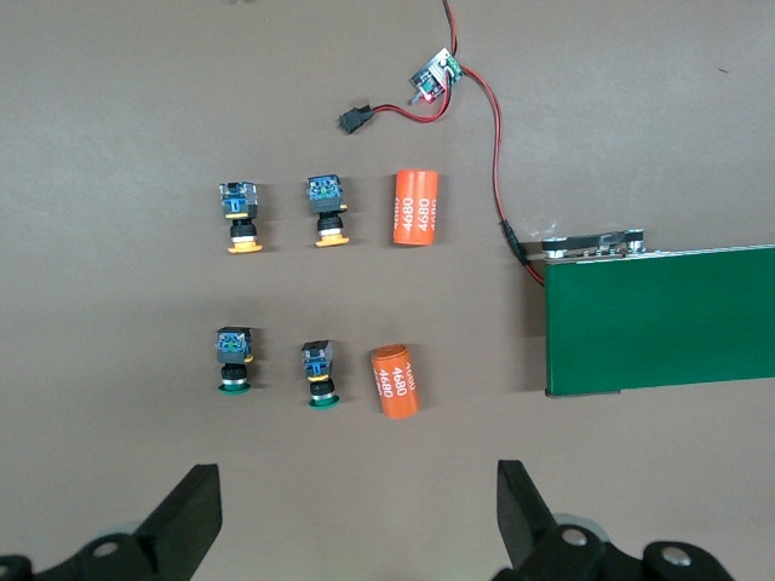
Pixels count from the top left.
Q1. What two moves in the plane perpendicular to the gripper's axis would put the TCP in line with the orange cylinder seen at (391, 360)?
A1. right 10 millimeters; down 46 millimeters

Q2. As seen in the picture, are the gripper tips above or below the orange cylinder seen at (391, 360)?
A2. below

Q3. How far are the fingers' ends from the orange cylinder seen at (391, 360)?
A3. 383 millimeters

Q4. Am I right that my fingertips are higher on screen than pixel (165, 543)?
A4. yes

